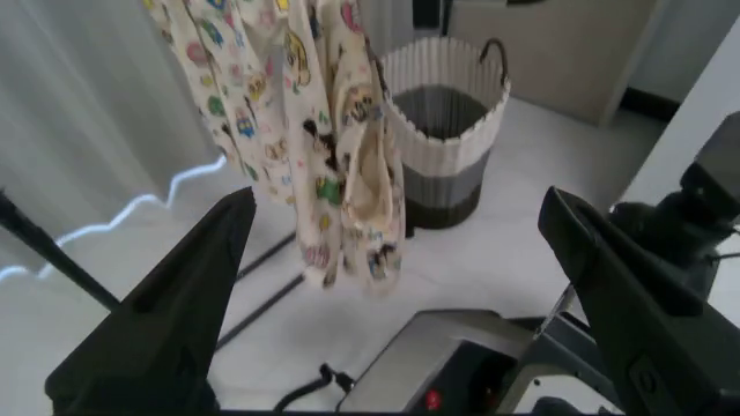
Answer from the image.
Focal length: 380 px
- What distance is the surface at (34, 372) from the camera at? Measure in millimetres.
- 925 mm.
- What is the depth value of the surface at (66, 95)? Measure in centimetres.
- 100.4 cm.
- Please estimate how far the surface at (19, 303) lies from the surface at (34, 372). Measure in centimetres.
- 25.2 cm.
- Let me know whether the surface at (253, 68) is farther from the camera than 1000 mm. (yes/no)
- No.
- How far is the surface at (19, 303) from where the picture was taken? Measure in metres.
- 1.056 m.
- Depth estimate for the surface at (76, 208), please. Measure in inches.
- 46.2 in.
